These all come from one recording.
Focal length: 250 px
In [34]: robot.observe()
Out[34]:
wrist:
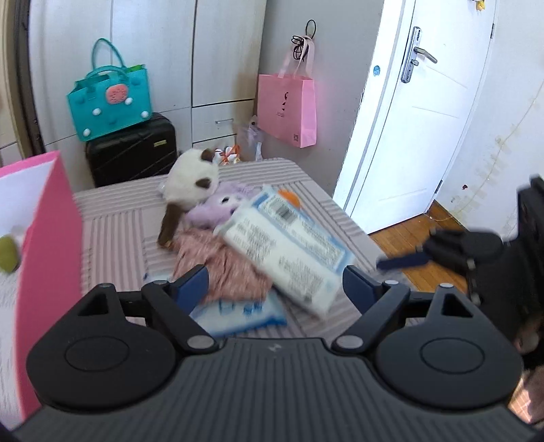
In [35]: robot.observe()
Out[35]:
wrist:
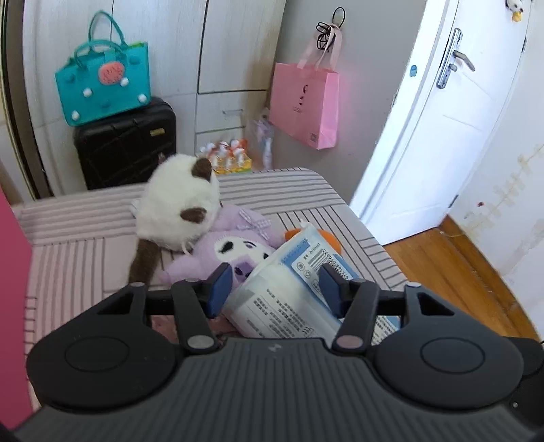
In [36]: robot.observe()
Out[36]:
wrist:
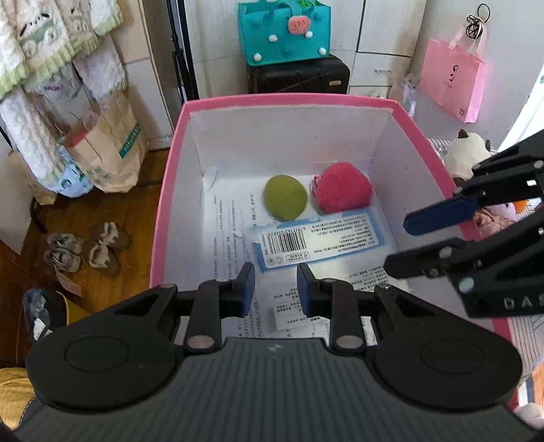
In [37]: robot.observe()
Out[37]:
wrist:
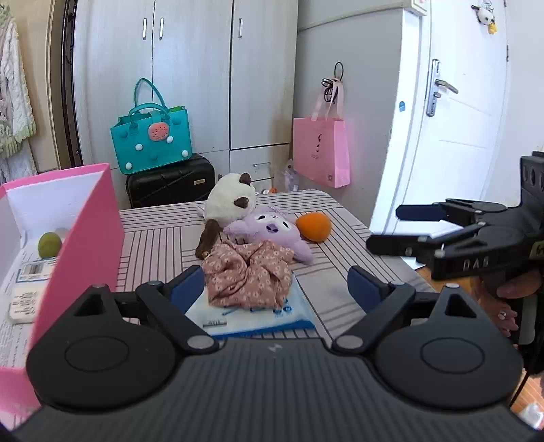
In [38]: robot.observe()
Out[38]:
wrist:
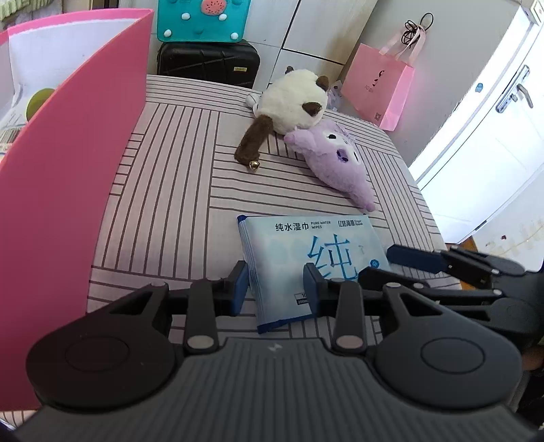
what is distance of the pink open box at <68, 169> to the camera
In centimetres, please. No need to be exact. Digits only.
9
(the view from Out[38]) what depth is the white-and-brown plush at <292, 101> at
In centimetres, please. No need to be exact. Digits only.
24
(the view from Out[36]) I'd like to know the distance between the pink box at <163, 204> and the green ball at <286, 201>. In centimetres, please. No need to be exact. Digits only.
12
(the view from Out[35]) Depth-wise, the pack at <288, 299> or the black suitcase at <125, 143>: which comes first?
pack
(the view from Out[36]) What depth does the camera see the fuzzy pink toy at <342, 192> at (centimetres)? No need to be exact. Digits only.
25
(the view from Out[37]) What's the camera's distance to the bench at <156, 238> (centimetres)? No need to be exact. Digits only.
33
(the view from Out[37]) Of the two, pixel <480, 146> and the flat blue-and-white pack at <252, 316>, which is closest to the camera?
flat blue-and-white pack at <252, 316>
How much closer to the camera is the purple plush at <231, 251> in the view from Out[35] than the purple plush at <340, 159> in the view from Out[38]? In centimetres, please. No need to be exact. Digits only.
5
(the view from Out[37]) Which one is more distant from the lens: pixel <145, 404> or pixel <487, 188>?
pixel <487, 188>
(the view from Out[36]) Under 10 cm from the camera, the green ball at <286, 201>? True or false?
False
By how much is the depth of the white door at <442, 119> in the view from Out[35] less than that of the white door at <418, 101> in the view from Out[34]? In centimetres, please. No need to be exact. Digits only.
11
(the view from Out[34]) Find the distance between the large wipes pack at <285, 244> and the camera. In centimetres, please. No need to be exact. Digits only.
26
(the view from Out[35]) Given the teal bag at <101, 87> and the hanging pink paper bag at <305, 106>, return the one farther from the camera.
hanging pink paper bag
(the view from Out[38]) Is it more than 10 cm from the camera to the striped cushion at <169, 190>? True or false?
True
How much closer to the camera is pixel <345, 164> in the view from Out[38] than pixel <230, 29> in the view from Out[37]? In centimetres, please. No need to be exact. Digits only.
68
